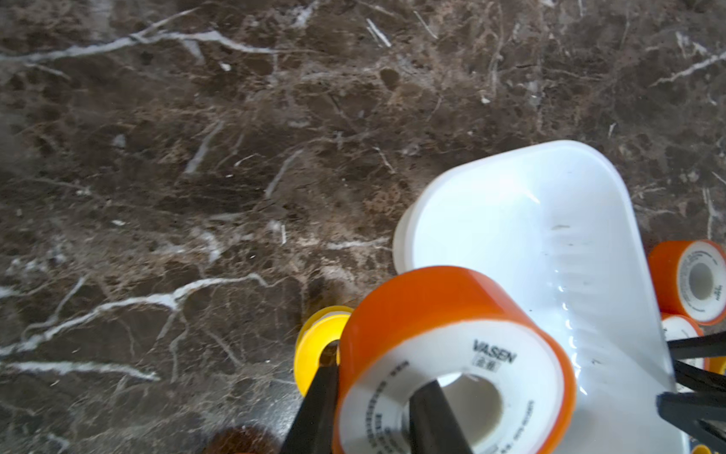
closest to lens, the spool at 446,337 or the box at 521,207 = the spool
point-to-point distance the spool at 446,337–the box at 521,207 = 0.188m
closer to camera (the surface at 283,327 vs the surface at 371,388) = the surface at 371,388
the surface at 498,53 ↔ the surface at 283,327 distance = 0.276m
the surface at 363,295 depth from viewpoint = 0.220m
